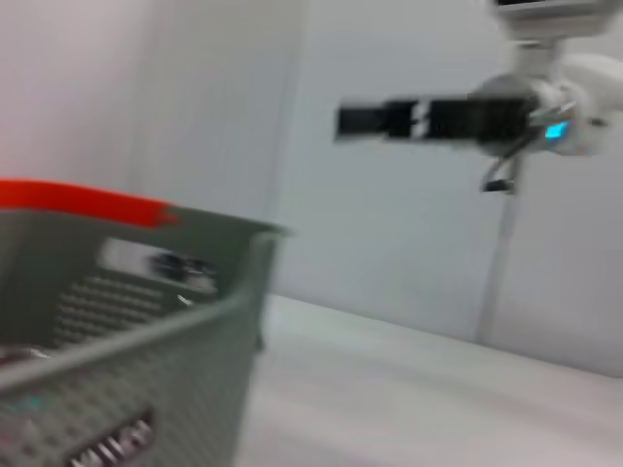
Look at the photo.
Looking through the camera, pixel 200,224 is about 45.6 centimetres away.
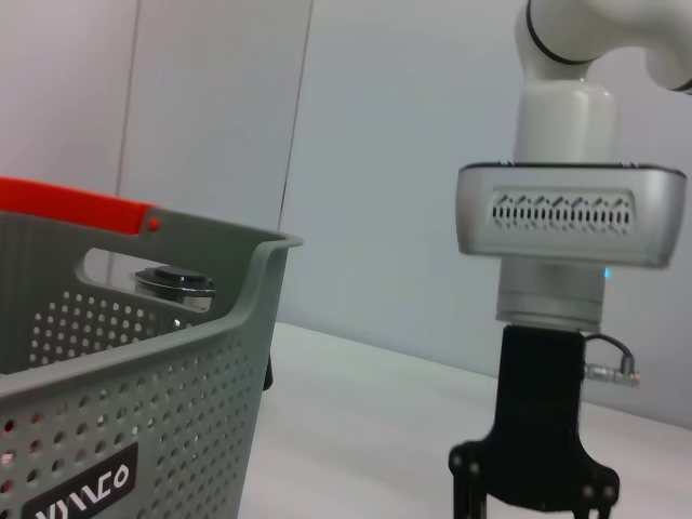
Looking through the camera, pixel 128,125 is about 63.9 centimetres away.
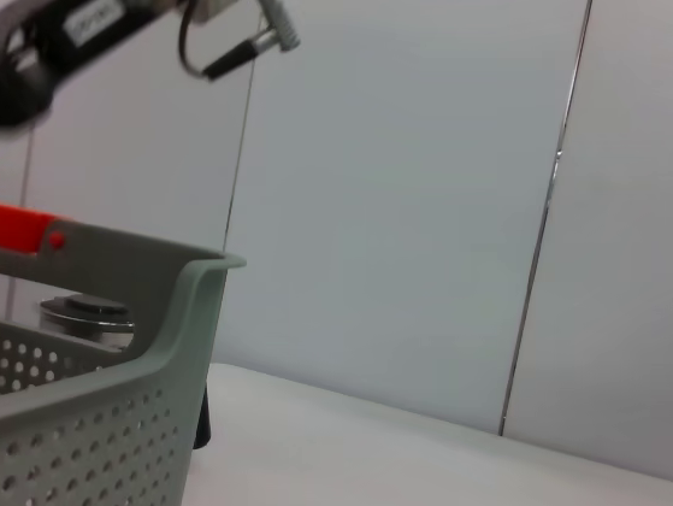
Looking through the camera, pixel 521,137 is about 83.0 centimetres away.
